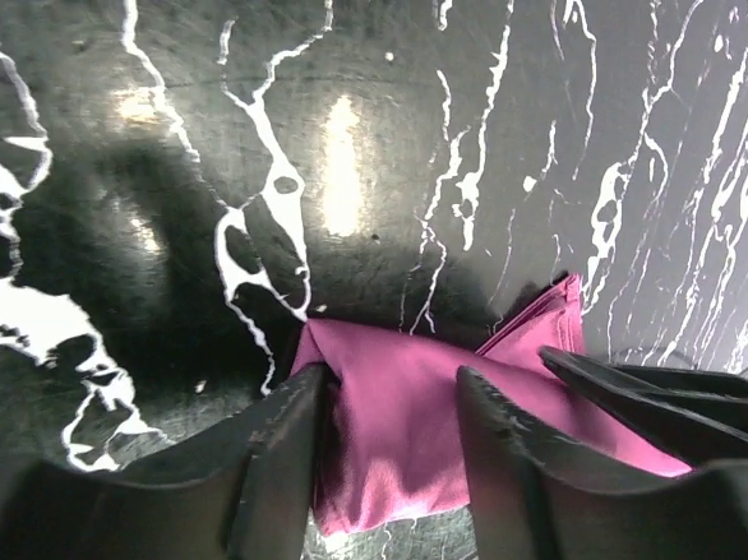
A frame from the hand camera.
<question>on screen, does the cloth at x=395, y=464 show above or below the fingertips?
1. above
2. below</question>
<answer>2.</answer>
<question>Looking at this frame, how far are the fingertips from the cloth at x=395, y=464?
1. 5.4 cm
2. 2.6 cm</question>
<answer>2.</answer>
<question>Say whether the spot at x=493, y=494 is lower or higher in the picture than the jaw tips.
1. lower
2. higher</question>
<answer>1.</answer>
